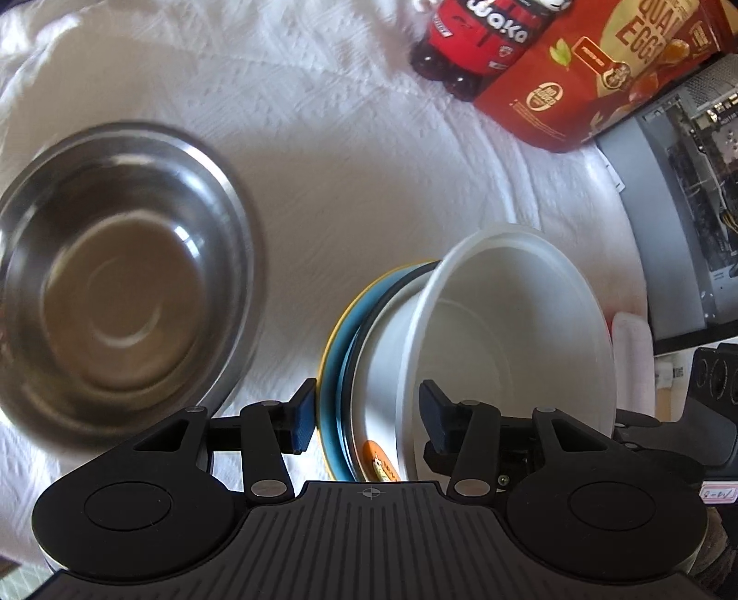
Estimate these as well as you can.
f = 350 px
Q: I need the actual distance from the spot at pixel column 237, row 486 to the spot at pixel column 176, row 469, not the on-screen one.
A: about 13.4 centimetres
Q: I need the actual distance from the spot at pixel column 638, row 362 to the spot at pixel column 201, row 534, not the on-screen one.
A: about 48.4 centimetres
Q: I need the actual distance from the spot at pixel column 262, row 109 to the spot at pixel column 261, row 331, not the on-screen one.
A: about 17.7 centimetres
